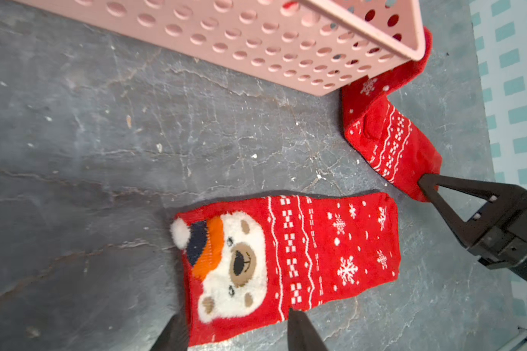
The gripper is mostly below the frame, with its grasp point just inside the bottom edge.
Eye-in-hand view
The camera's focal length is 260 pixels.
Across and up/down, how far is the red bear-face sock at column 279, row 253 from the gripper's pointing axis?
right 3.2 cm, down 3.8 cm

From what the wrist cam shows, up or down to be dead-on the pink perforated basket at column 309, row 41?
up

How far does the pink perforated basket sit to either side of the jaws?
right 4.5 cm

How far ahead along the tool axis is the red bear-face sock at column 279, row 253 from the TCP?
8.4 cm

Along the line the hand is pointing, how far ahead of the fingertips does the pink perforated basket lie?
11.6 cm

